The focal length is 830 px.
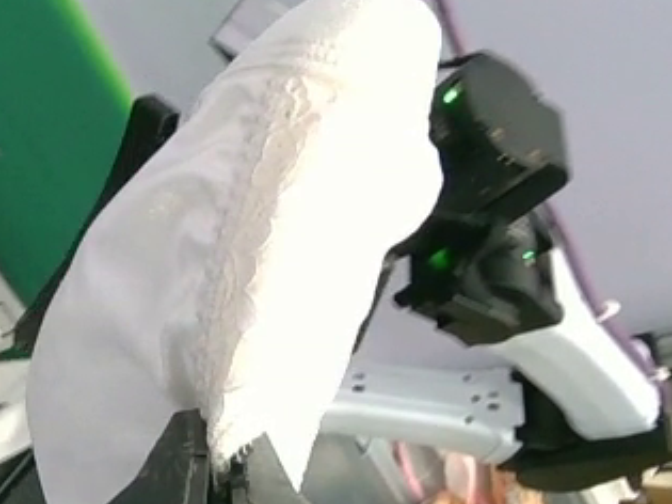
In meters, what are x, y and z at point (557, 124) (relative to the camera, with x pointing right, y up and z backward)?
(0.097, 0.056, -0.388)

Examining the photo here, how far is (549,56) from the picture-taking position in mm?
785

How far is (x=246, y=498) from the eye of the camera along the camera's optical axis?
9.8 cm

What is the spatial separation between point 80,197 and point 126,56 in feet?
0.928

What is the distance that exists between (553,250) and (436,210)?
4.89 inches

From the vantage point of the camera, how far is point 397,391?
2.031 ft

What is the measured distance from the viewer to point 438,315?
1.457 feet

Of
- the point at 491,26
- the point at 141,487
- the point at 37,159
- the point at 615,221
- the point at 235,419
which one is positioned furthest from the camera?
the point at 615,221

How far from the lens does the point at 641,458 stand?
59.0 cm

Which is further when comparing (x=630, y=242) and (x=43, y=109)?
(x=630, y=242)

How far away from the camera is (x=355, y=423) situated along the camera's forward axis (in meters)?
0.619

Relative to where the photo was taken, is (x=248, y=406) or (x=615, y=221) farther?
(x=615, y=221)

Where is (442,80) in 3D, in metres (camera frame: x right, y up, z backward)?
(0.046, 0.075, -0.380)

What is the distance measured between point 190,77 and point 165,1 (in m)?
0.081

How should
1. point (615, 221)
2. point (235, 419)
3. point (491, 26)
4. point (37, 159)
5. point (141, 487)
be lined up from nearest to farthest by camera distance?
point (141, 487) → point (235, 419) → point (37, 159) → point (491, 26) → point (615, 221)

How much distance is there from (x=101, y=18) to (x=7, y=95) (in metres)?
0.277

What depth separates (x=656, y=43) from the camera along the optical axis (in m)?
0.759

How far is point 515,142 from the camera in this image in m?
0.361

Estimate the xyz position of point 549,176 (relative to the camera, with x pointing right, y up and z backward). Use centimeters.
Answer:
(9.2, 3.2, -38.0)

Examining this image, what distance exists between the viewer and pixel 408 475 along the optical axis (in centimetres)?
103.7

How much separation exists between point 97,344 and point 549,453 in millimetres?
523

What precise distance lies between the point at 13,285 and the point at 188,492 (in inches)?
19.55
